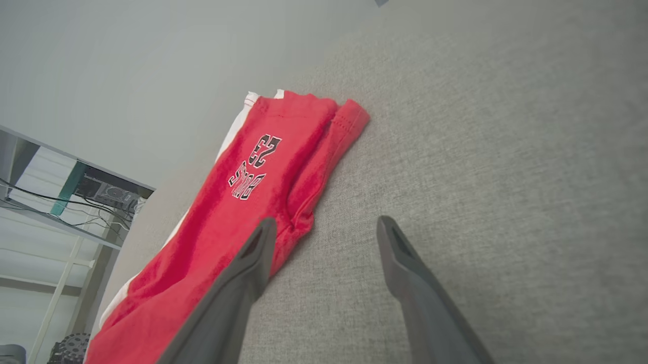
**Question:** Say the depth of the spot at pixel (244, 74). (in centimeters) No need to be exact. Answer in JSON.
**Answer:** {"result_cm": 58}

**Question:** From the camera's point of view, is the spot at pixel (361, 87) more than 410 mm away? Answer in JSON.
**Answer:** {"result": false}

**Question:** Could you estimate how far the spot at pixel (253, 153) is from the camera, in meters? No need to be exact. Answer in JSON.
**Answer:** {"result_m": 0.22}

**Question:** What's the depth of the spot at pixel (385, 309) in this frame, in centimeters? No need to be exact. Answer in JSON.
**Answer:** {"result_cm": 11}

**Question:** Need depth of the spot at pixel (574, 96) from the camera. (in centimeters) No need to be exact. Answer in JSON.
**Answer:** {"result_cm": 9}

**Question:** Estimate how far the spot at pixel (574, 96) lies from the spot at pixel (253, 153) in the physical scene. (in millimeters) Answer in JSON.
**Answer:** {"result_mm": 208}

